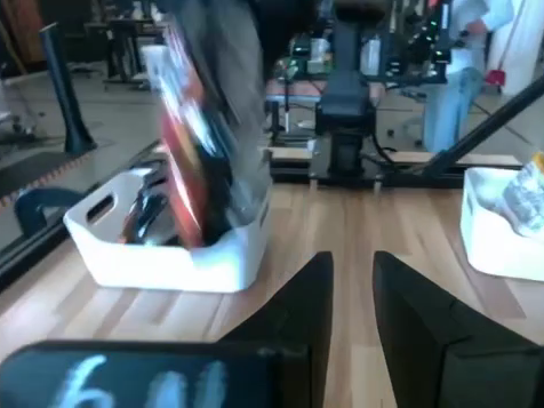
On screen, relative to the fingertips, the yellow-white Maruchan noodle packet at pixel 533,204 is higher.
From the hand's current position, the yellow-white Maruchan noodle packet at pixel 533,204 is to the right.
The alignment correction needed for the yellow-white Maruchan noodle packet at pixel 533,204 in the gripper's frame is 225 millimeters to the right and 85 millimeters down.
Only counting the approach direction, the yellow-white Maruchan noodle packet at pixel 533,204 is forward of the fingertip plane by 295 millimeters.
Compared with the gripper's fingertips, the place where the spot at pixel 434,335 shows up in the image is lower.
